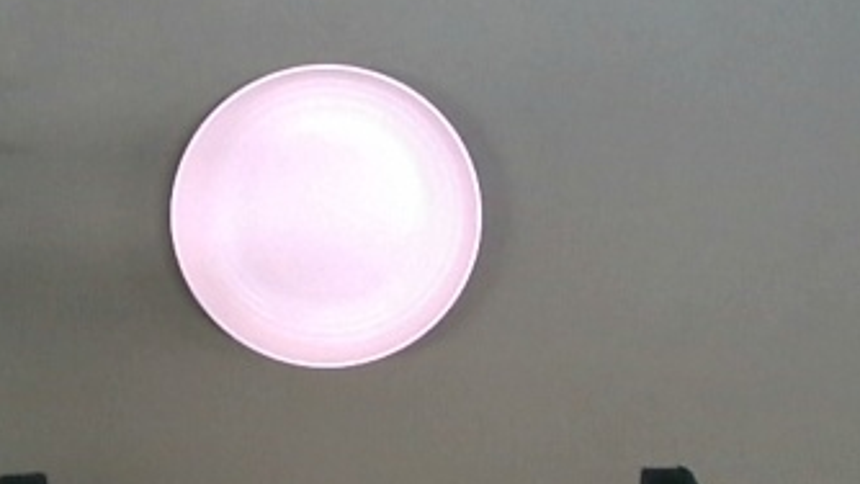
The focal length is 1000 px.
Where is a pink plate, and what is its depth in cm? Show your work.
Position in the image: (325, 217)
Endpoints: (168, 216), (482, 216)
Span in pixels = 482 - 168 = 314 px
True span: about 20.0 cm
Distance = focal length * true span / span in pixels = 1000 * 20.0 / 314 = 63.7 cm
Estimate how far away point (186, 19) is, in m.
0.639
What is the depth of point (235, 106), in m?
0.630
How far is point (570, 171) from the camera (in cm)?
66.2
